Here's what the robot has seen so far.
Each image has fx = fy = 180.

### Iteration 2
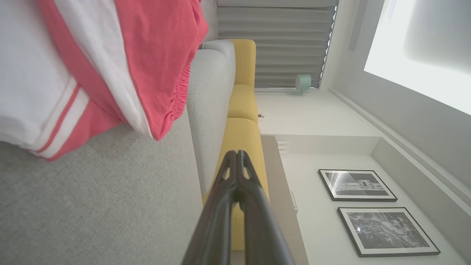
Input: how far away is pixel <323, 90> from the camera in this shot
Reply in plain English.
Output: The camera is 374 cm from pixel <323, 90>.
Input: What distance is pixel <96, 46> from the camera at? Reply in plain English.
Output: I'd say 10 cm.
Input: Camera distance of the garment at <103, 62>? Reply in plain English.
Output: It's 11 cm away.
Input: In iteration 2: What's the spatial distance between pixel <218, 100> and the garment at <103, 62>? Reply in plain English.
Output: That's roughly 92 cm.

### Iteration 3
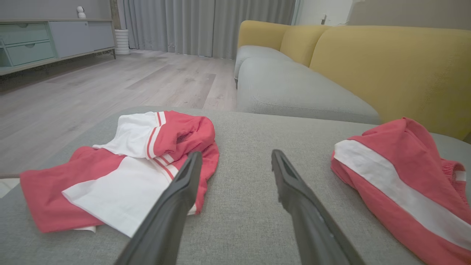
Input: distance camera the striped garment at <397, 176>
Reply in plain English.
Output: 21 cm from the camera.
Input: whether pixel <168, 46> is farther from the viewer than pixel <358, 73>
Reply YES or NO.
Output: YES
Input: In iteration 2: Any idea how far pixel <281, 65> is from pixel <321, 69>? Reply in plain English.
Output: Best guess: 80 cm.
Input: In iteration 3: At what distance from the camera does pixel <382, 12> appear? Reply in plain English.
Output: Depth: 119 cm.

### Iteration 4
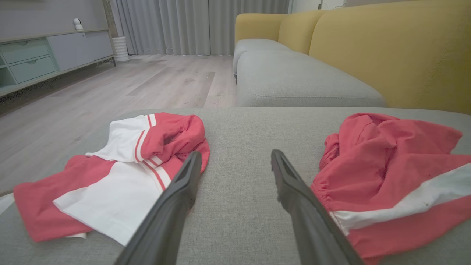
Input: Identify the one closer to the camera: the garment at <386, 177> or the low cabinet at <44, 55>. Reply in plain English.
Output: The garment is closer to the camera.
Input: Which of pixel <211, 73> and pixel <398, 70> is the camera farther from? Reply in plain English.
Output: The more distant is pixel <211, 73>.

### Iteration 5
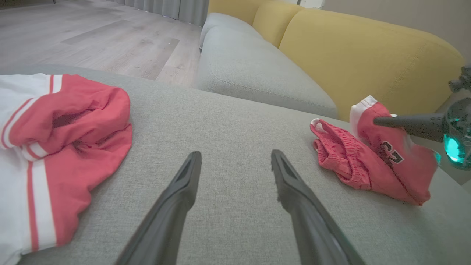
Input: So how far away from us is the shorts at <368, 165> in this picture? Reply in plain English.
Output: 25 cm or so.
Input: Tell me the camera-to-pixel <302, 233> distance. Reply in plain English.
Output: That's 7 cm.
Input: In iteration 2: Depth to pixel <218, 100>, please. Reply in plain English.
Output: 101 cm or so.
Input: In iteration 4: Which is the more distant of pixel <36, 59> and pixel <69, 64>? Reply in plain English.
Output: Pixel <69, 64>, by depth.
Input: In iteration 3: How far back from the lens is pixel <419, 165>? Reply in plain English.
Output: That's 22 cm.
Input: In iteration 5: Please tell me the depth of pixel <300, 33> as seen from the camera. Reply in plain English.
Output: Depth: 123 cm.
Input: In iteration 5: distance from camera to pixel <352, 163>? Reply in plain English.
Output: The depth is 25 cm.
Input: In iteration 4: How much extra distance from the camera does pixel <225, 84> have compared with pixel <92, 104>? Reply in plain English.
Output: Something like 43 cm.
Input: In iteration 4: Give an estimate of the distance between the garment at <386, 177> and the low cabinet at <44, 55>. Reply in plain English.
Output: Close to 246 cm.
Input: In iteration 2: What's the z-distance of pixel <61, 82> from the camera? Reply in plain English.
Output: Depth: 10 cm.
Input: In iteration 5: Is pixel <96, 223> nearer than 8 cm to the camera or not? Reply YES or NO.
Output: NO
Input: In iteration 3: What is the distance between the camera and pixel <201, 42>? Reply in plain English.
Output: I'd say 341 cm.
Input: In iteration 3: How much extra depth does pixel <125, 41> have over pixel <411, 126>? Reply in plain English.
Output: I'd say 253 cm.
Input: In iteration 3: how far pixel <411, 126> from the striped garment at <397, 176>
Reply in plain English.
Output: ~8 cm
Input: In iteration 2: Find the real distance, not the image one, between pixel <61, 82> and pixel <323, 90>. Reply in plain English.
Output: ~424 cm
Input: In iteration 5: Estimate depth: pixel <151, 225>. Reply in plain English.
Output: About 6 cm.
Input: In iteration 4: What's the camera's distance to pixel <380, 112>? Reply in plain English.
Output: Approximately 44 cm.
